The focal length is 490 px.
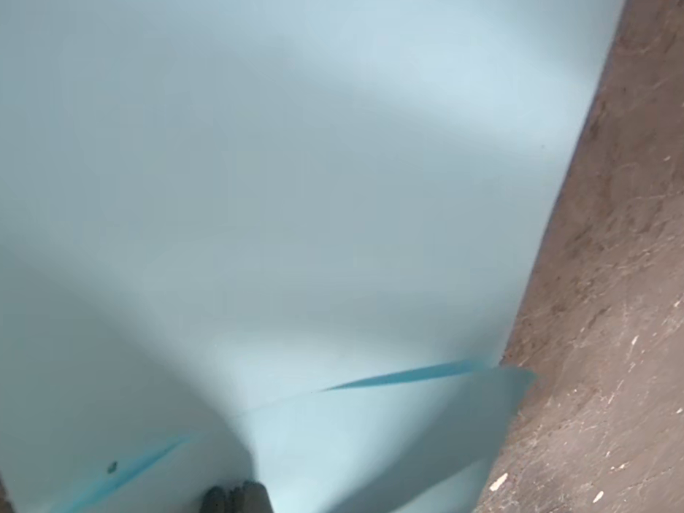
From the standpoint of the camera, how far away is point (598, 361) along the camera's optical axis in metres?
0.18

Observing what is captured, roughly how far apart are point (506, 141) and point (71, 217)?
0.08 m

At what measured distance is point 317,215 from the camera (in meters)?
0.08

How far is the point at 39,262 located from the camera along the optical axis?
0.177 feet

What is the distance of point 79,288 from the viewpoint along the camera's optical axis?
0.06 m

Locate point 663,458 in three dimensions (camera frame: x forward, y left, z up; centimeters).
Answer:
(30.6, -16.2, -9.9)

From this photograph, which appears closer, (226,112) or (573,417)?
(226,112)

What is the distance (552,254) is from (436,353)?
0.123ft

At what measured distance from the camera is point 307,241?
7.8 centimetres

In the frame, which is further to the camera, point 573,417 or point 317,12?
point 573,417

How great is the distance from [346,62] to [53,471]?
0.231 feet

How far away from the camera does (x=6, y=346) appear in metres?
0.06

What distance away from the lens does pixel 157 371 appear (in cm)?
7.2

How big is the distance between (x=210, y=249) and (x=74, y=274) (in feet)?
0.06

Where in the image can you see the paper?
[219, 128]

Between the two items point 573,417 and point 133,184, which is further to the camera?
point 573,417

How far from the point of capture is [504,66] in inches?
3.47

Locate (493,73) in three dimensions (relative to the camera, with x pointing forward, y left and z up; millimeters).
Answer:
(87, -24, 28)
